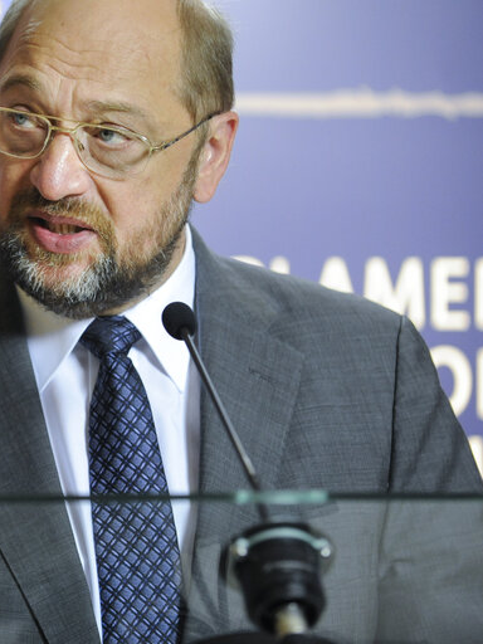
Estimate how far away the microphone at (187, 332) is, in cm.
305.5
